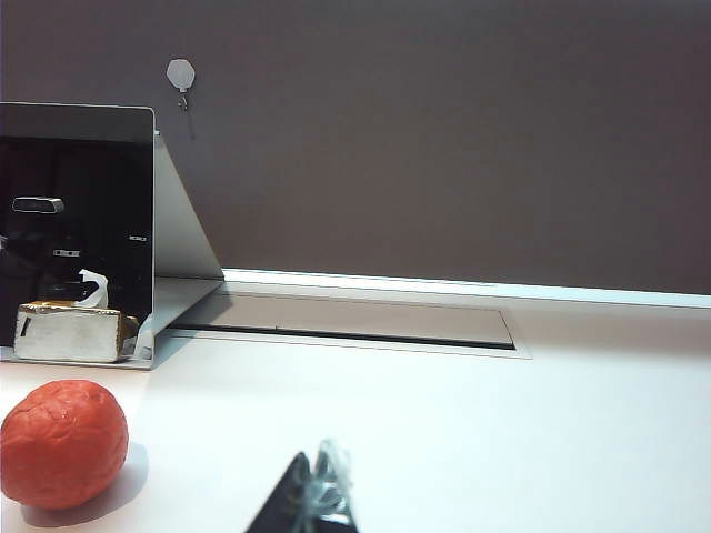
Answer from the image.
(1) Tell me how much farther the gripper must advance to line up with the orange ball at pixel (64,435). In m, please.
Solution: about 0.127 metres
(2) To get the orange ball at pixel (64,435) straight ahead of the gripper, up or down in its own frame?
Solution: down
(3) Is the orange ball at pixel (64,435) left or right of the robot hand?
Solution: left
